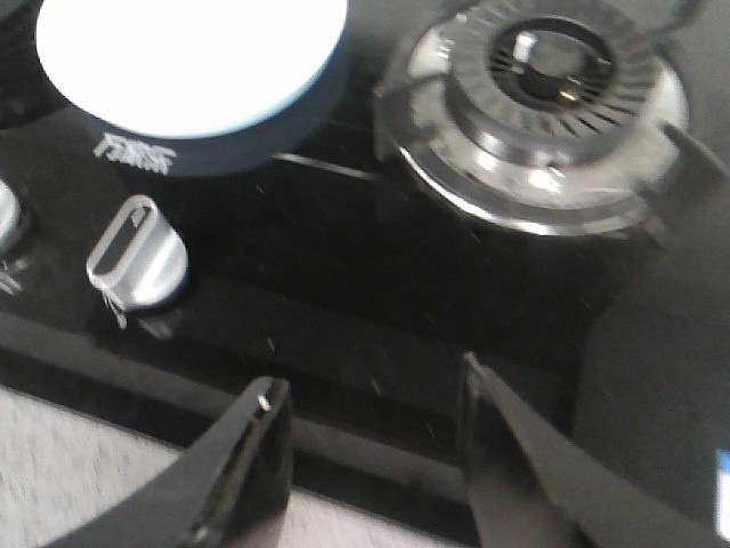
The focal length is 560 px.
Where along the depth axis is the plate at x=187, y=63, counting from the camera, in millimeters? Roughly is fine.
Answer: 347 mm
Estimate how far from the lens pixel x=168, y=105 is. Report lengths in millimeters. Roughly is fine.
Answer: 327 mm
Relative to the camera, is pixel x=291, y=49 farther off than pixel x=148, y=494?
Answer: Yep
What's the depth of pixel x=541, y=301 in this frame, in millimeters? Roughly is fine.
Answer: 276 mm
